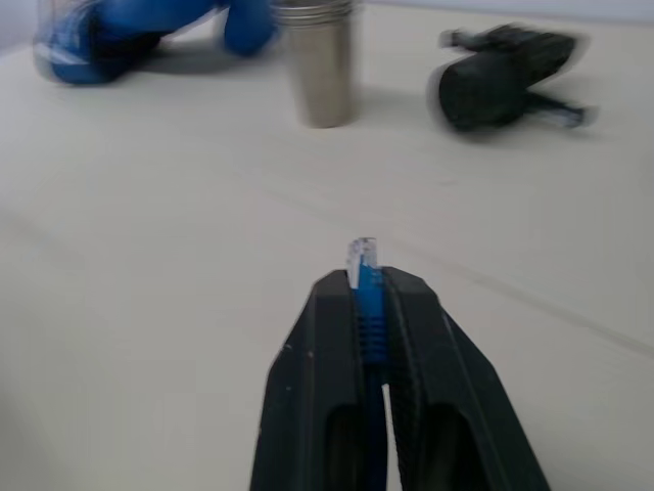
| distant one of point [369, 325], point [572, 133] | Point [572, 133] |
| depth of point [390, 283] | 82mm |
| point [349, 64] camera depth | 305mm |
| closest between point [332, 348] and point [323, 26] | Point [332, 348] |
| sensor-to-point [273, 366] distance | 69mm |
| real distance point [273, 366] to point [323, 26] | 265mm |
